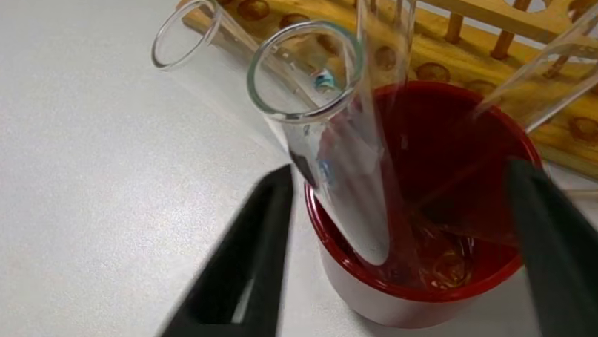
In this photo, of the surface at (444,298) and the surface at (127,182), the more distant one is the surface at (127,182).
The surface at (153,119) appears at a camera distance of 0.29 metres.
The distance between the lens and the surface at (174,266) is 0.24 metres.
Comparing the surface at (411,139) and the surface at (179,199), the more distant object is the surface at (179,199).
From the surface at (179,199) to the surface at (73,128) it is 0.08 metres.
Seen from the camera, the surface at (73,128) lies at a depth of 0.29 metres.
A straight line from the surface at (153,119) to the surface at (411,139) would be 0.16 metres long.
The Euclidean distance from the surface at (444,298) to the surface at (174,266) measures 0.15 metres.
